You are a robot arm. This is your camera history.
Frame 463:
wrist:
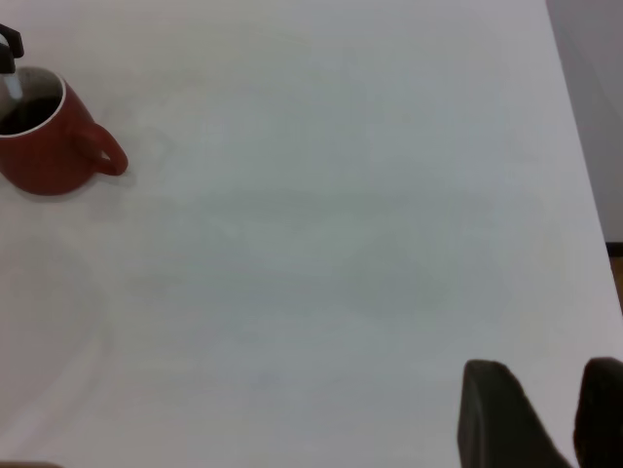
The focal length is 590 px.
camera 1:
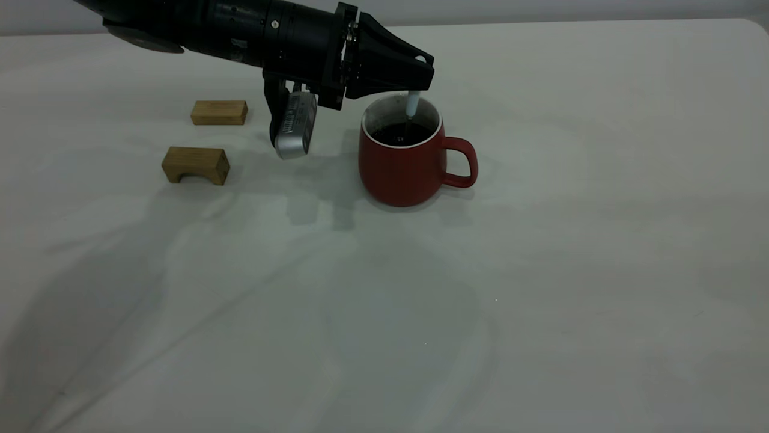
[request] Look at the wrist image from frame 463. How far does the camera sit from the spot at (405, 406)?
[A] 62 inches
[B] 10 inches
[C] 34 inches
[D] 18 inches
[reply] [D] 18 inches
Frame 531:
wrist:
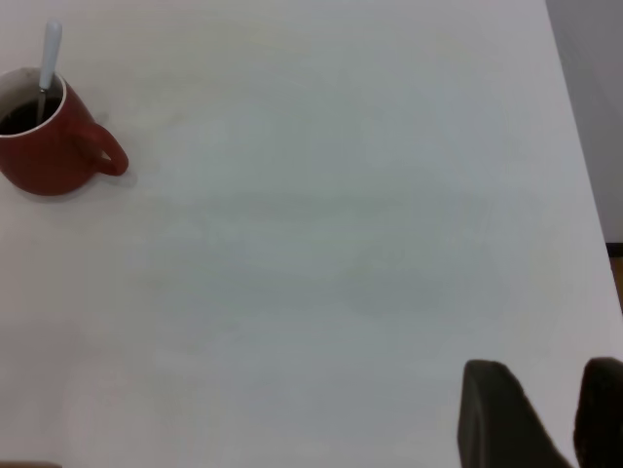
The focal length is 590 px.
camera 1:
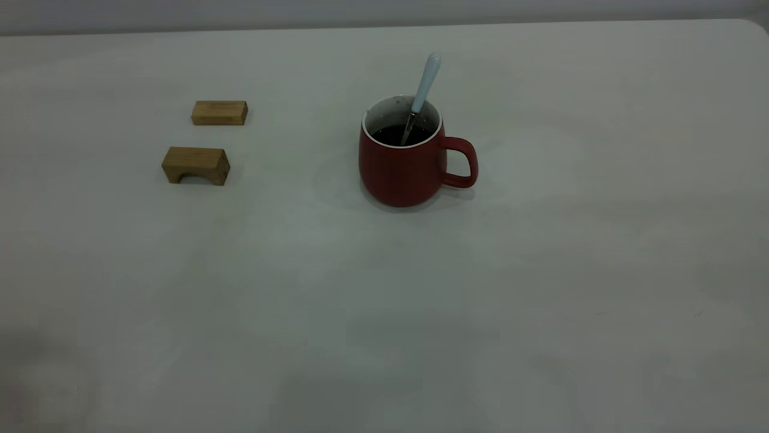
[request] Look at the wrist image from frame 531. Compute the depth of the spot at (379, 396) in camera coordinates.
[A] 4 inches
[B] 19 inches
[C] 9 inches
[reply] [B] 19 inches
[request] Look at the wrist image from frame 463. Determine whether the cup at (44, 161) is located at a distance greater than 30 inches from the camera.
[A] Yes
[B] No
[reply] [B] No
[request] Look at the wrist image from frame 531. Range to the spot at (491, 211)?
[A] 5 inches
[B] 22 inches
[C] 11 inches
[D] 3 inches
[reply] [B] 22 inches
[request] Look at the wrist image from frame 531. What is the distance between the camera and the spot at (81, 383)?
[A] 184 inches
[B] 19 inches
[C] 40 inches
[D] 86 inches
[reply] [B] 19 inches
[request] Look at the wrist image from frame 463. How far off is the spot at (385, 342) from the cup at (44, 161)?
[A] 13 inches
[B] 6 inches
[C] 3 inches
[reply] [A] 13 inches
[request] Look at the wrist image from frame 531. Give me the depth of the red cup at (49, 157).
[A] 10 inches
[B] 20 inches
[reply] [B] 20 inches
